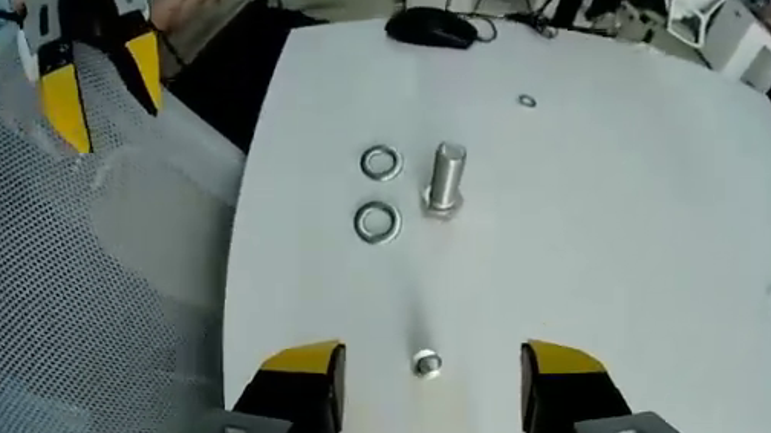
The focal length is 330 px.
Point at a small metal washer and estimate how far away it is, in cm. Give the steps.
Location: (374, 239)
Endpoints: (355, 227), (399, 216)
Apparent size = sqrt((399 - 355)^2 + (227 - 216)^2) = 45 px
Physical size: about 3.5 cm
Depth = focal length * physical size / apparent size = 330 * 3.5 / 45 = 25.7 cm
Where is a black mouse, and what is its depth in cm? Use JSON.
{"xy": [429, 26], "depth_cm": 34.3}
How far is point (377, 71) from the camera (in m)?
0.338
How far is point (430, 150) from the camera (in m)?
0.285
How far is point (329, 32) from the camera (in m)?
0.379
